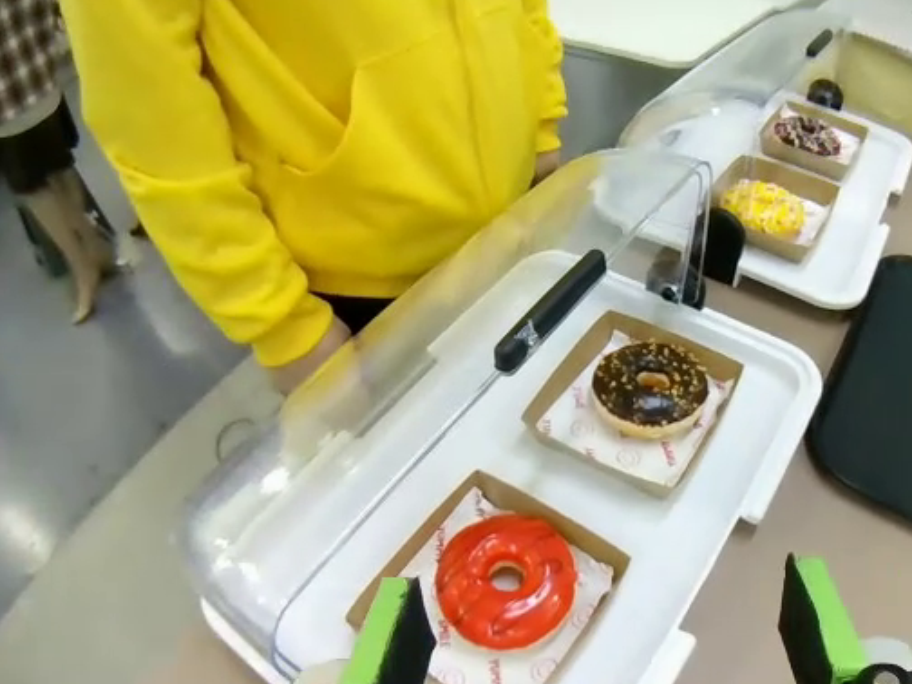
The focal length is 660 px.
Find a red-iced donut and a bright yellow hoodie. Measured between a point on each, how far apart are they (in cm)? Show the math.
Red-iced donut: pixel (494, 617), depth: about 38.2 cm
Bright yellow hoodie: pixel (313, 113), depth: about 47.0 cm
Offset in the image plane: about 39.1 cm
Depth offset = 47.0 - 38.2 = 8.8 cm
Total distance = sqrt(offset in the image plane^2 + depth offset^2) = sqrt(39.1^2 + 8.8^2) = 40.1 cm
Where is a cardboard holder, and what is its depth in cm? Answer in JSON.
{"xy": [721, 366], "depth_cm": 53.9}
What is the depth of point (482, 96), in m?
0.561
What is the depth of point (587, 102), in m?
1.238
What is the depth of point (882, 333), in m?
0.597
